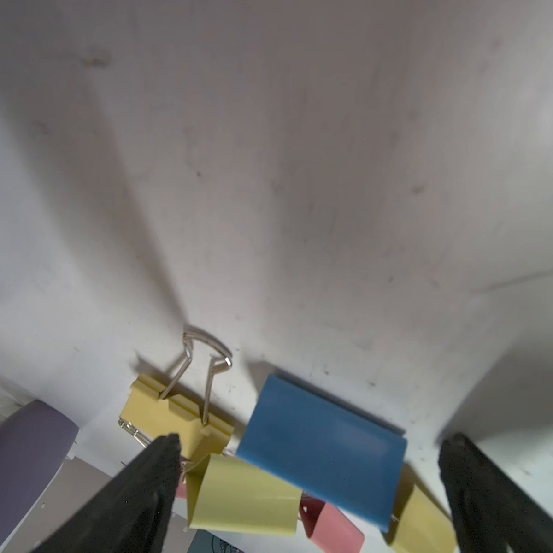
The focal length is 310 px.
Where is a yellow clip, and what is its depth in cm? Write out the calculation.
Location: (240, 500)
Edge pixels: (187, 490), (300, 499)
Size in the image = √((300 − 187)² + (499 − 490)²) = 113 px
Physical size ≈ 5.4 cm
Distance from the camera = focal length × physical size / size in the image = 310 × 5.4 / 113 = 14.8 cm
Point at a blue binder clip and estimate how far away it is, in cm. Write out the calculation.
Location: (308, 440)
Edge pixels: (251, 416), (397, 485)
Size in the image = √((397 − 251)² + (485 − 416)²) = 161 px
Physical size ≈ 5.0 cm
Distance from the camera = focal length × physical size / size in the image = 310 × 5.0 / 161 = 9.6 cm
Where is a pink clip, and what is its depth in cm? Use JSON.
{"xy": [332, 532], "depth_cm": 17.7}
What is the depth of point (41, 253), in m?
0.118
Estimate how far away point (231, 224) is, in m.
0.074
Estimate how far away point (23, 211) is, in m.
0.104
